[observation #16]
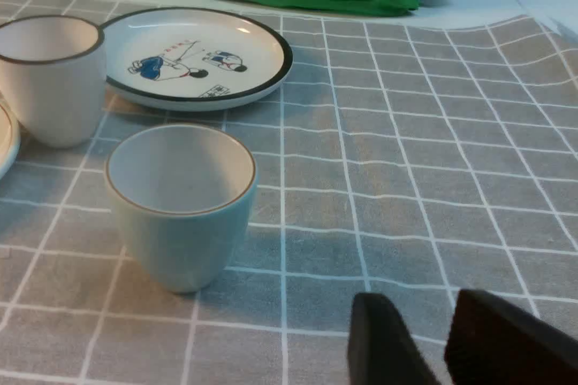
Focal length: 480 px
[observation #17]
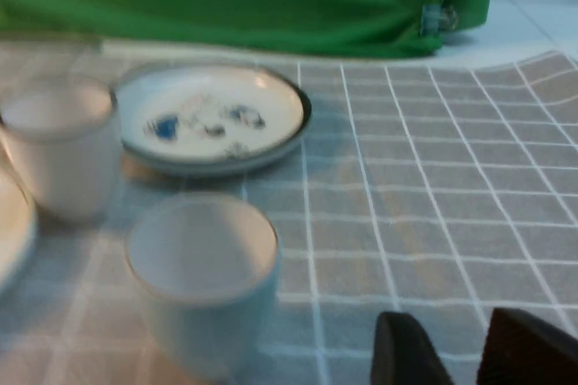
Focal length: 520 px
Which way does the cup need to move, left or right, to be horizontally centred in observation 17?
right
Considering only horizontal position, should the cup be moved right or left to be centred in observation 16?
right
